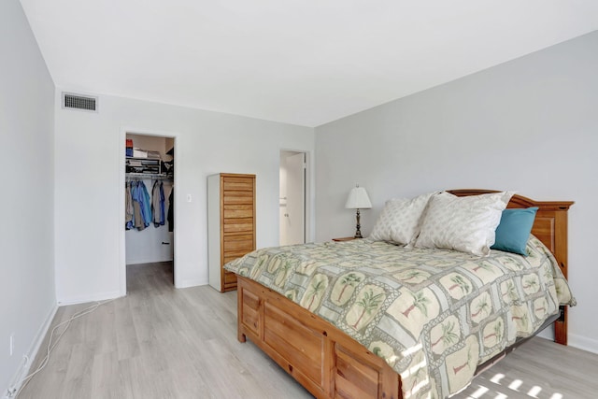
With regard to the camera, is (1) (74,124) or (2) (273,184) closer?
(1) (74,124)

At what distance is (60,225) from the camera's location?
342 cm

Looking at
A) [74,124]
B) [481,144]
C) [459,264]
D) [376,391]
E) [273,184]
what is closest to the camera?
[376,391]

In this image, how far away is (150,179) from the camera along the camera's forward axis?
539 cm

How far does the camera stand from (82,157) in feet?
11.6

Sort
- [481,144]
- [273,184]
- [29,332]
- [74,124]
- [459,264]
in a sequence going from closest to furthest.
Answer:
[459,264]
[29,332]
[481,144]
[74,124]
[273,184]

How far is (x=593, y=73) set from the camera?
231cm

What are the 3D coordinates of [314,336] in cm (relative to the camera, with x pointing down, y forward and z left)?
(75, 170, -8)

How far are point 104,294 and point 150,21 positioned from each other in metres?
3.01

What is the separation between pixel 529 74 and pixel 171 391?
3.59 metres

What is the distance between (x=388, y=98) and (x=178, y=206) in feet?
9.78

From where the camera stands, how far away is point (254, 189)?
415 cm

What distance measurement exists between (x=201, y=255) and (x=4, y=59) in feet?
9.72

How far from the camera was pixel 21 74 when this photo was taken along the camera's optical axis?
6.88ft

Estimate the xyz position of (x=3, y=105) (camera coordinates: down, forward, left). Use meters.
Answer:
(-0.51, 1.70, 1.61)

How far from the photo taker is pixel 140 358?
2.25m

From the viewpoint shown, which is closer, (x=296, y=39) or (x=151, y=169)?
(x=296, y=39)

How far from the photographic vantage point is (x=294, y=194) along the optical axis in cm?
560

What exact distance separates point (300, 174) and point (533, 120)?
340 cm

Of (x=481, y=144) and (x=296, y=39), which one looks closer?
(x=296, y=39)

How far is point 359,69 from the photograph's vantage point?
2.97 metres

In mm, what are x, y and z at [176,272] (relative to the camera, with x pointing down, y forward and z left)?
(951, 4074, 1603)

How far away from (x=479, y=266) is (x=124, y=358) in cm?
248
